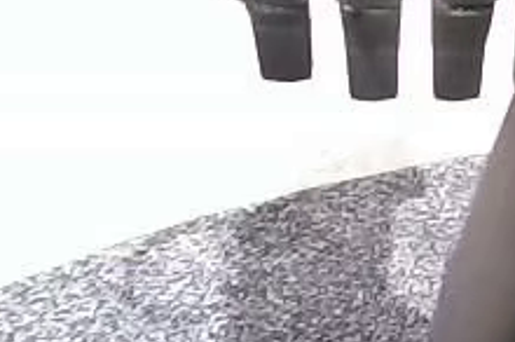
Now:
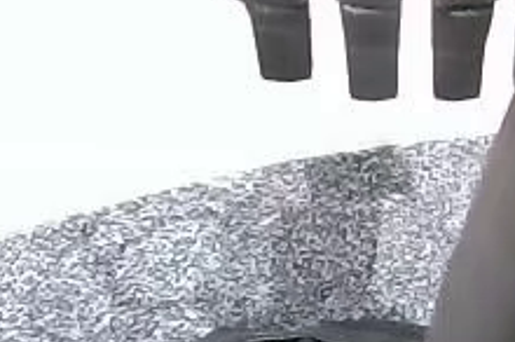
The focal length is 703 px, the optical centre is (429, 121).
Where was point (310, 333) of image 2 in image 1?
out of view
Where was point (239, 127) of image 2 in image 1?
[133, 190]
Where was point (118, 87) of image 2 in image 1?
out of view
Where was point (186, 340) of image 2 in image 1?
out of view
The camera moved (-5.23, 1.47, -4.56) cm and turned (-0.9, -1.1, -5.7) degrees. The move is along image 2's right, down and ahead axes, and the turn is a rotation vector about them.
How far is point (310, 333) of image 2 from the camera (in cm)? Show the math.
Match in image 1: out of view, so can't triangulate
Estimated depth ≈ 47.3 cm
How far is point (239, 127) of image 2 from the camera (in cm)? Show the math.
Match in image 1: (133, 190)
Lens distortion: small
Corrected for the turn = (133, 190) rotated by (0.9, 1.1, 5.7) degrees = (144, 150)
Parallax in x = 144 - 239 = -95 px
Pixels from centre = 144 - 429 = -285 px
Depth = (focal length × move right - pixels from centre × move ahead) / parallax = (703 × (-5.23) - (-285) × (-4.56)) / (-95) = (-3676.69 - 1299.6) / (-95) = -4976.29 / (-95) = 52.4 cm
